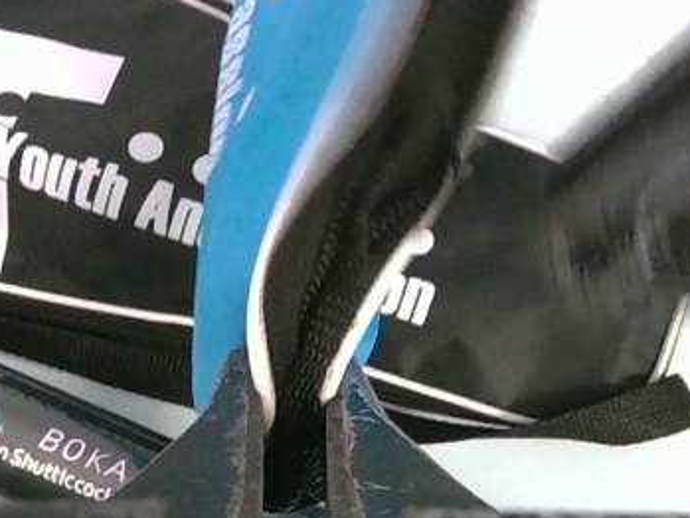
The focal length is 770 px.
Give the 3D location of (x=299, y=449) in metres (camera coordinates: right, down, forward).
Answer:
(-0.006, 0.024, 0.097)

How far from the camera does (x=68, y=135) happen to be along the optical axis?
0.891ft

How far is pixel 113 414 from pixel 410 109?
0.173m

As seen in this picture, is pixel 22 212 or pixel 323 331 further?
pixel 22 212

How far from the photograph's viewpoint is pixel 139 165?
0.886ft

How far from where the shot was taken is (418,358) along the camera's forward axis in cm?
26.9

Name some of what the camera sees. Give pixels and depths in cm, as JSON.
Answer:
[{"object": "blue cover", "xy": [327, 62], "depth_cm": 14.9}]

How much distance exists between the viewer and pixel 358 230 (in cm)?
12.3

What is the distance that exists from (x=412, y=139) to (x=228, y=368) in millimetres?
46

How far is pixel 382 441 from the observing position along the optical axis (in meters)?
0.100

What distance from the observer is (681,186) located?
85mm

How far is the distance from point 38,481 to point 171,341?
0.255ft

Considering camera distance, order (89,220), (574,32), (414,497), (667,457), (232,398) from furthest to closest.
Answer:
(574,32) > (667,457) > (89,220) > (232,398) > (414,497)

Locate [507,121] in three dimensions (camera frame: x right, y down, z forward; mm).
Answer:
(69, -58, 334)

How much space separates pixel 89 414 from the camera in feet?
0.787

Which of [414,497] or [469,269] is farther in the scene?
[469,269]

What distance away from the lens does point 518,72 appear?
1.128 ft

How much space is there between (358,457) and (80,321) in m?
0.209
